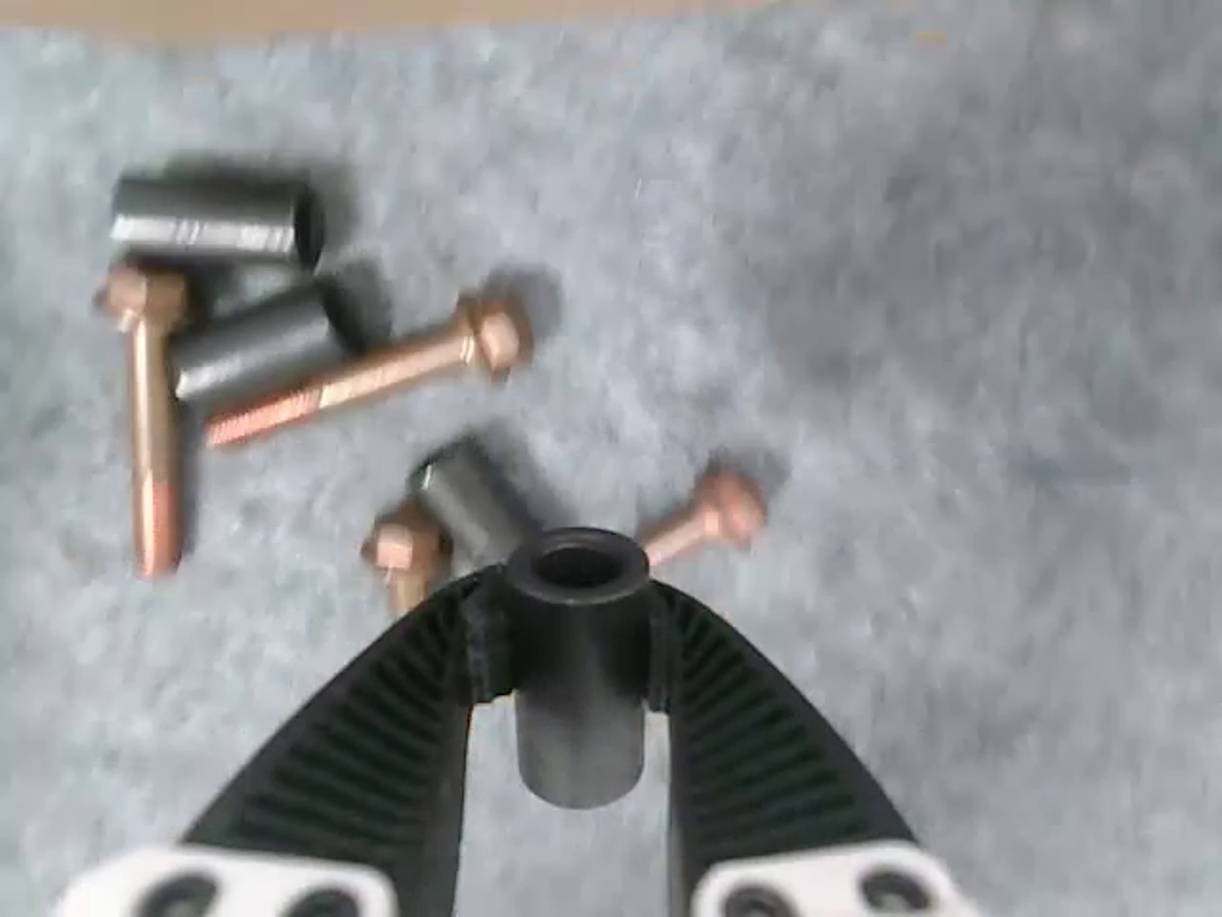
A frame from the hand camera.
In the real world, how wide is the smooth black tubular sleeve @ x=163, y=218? 1.5 centimeters
